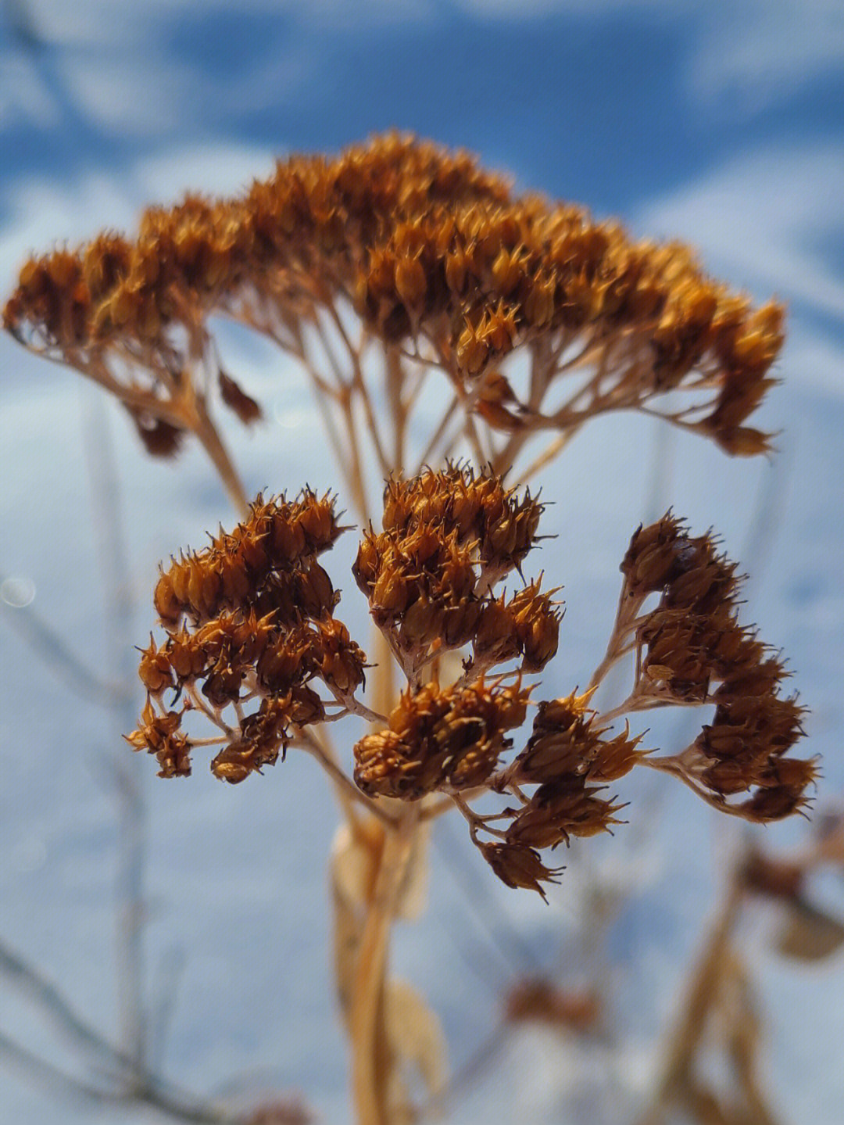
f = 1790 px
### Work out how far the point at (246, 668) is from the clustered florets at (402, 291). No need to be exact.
about 5 centimeters

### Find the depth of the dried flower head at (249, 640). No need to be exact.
about 17 centimeters

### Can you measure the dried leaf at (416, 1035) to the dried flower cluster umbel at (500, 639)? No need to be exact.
about 9 centimeters

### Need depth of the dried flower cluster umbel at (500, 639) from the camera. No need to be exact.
about 17 centimeters

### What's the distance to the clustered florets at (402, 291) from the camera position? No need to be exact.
about 20 centimeters

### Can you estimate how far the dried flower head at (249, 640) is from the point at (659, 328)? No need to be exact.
about 7 centimeters

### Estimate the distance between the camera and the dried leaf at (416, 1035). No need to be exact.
about 24 centimeters

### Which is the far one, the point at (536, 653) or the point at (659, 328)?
the point at (659, 328)

